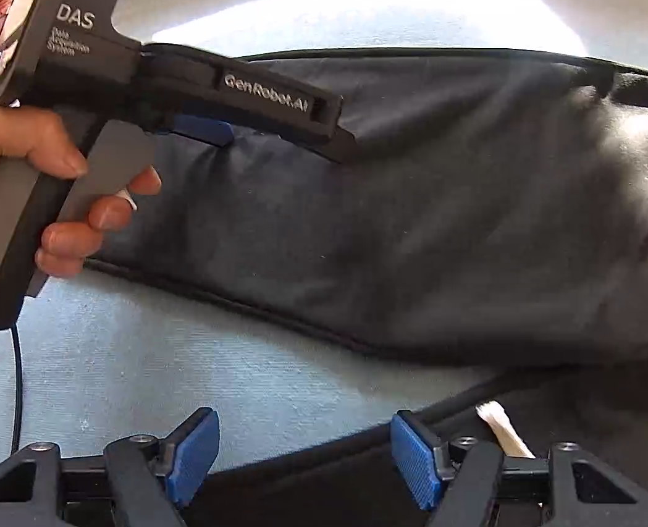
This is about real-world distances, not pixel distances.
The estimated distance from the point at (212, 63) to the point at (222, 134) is 13 cm.
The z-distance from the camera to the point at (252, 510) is 17 cm.
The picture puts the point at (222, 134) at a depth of 30 cm.
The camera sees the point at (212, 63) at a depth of 17 cm.
